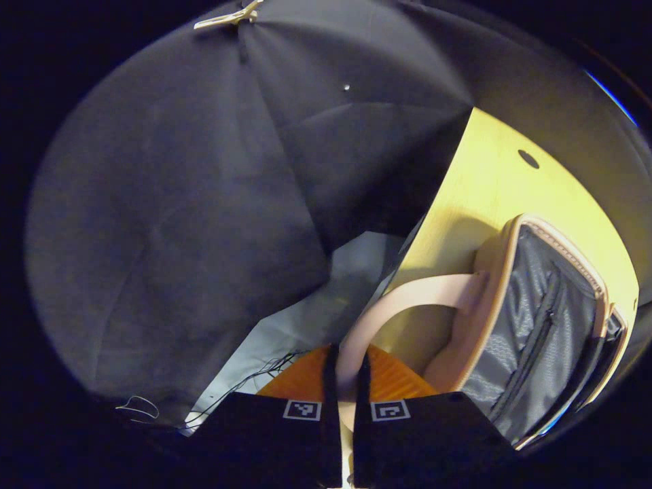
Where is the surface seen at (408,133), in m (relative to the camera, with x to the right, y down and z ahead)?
(0.182, -0.298, 0.426)

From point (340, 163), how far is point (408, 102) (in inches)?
8.64

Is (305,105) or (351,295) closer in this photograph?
(305,105)

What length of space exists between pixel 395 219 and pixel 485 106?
21.76 inches

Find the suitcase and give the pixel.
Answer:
(536, 326)

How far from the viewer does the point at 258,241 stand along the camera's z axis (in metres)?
0.399

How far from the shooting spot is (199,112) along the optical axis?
0.190 m

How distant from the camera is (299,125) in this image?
0.304m

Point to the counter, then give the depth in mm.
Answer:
(492, 183), 220 mm

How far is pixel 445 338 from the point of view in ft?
0.456

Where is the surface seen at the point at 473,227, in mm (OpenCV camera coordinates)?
(153, -21, 192)

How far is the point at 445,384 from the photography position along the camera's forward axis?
86 mm

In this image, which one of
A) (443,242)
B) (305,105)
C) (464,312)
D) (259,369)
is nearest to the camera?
(464,312)

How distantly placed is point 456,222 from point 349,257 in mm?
731

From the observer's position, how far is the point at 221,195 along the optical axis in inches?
11.55

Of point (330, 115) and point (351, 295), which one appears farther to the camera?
point (351, 295)

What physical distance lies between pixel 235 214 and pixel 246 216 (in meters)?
0.021

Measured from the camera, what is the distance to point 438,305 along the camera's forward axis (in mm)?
151

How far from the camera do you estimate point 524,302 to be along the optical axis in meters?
0.103
